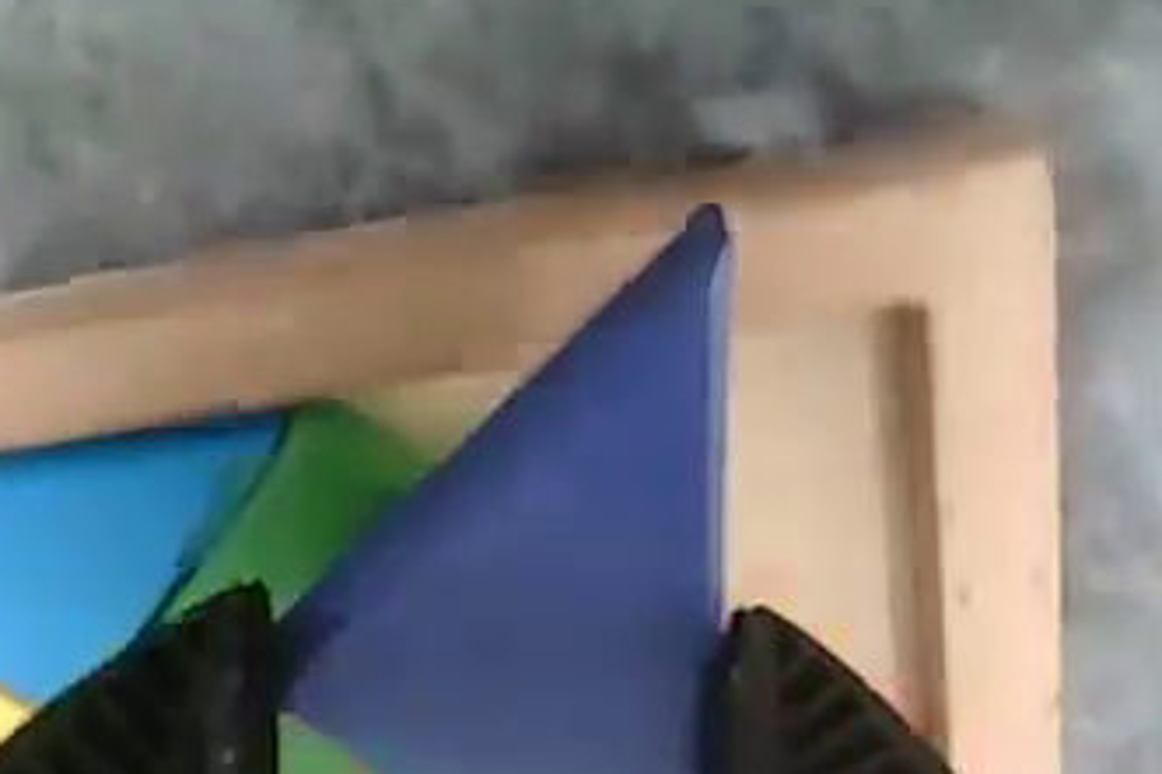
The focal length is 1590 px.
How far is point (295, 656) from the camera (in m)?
0.124
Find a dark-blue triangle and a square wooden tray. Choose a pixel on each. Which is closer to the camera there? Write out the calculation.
Dark-blue triangle: at (512, 642), depth ≈ 11.8 cm
Square wooden tray: at (890, 460), depth ≈ 14.2 cm
Depths: 11.8 < 14.2
Closer to the camera: dark-blue triangle
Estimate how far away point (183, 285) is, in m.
0.136
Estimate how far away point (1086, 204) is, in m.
0.138
